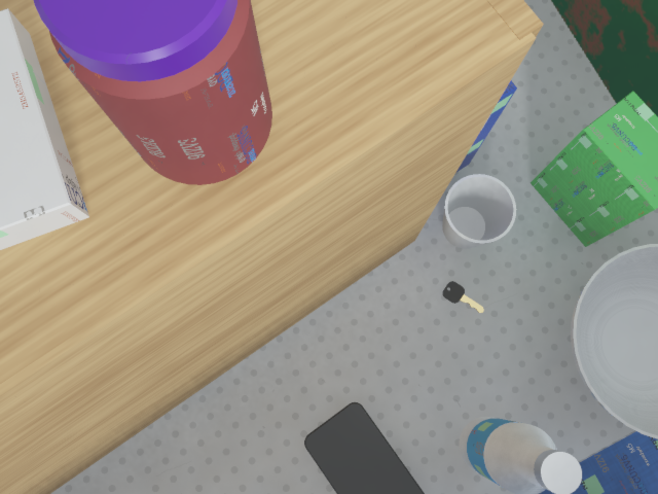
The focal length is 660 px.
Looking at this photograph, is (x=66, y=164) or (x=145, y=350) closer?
(x=66, y=164)

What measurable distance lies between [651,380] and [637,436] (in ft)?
2.526

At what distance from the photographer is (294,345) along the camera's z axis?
0.730 m

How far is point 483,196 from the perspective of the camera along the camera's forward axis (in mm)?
722

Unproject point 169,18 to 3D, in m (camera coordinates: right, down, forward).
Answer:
(-0.046, -0.066, 0.189)

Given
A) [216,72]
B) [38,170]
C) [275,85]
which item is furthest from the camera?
[275,85]

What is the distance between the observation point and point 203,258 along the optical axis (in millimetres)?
292

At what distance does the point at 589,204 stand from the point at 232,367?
16.40 inches

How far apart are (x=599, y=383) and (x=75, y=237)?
1.941 ft

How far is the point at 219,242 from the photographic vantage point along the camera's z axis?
0.965 feet

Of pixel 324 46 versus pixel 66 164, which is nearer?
pixel 66 164

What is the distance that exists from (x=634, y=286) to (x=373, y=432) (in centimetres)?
32.9

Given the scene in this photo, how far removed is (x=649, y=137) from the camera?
0.605 m

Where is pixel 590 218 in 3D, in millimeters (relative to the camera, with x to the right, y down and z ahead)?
(277, -30, 701)

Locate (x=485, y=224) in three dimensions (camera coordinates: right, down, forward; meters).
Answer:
(0.178, -0.025, 0.752)

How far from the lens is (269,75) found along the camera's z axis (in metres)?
0.311

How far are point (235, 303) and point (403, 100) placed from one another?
18.1cm

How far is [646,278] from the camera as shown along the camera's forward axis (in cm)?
72.2

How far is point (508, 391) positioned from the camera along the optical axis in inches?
28.34

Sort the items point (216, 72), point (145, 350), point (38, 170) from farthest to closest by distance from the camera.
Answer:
point (145, 350)
point (38, 170)
point (216, 72)

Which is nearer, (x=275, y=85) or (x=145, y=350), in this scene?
(x=275, y=85)

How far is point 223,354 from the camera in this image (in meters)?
0.593

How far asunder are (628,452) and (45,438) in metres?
1.284
